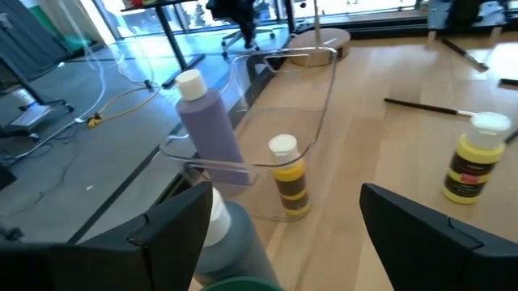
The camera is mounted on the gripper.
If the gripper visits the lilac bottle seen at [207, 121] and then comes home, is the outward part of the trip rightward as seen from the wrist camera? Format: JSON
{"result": "no"}
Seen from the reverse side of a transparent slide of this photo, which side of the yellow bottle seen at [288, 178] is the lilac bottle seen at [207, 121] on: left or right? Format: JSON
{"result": "right"}
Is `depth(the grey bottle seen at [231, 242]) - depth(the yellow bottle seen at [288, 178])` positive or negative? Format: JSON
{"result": "negative"}
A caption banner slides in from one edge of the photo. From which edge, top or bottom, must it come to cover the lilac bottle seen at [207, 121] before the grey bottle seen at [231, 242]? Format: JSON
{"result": "top"}
